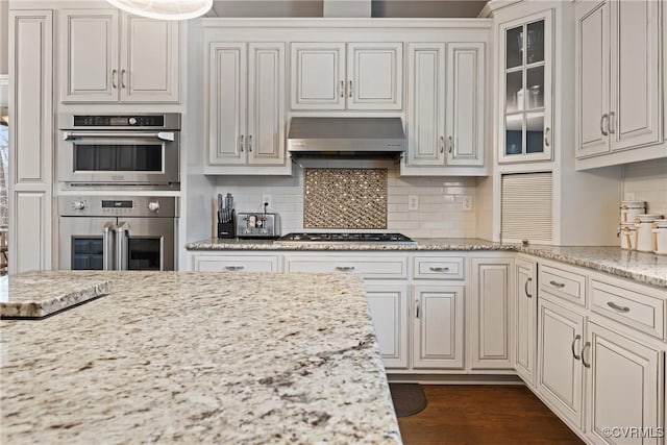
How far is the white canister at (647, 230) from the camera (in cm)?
222.9
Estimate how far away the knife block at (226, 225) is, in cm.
309.2
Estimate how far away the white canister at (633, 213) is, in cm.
237.5
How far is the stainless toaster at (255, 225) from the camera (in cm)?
309.6
